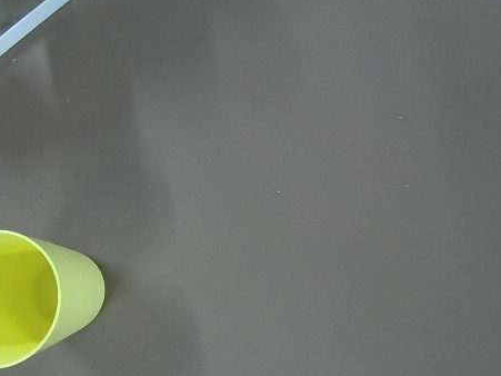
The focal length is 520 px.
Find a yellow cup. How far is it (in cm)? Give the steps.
Position in the image: (18, 298)
Edges: (31, 238), (31, 356)
Span in the image = 356 - 238 = 118 px
True span: about 7.0 cm
Depth = focal length * true span / span in the image = 520 * 7.0 / 118 = 30.8 cm
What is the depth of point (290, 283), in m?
0.353
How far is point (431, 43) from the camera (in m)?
0.364
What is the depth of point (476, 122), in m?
0.359
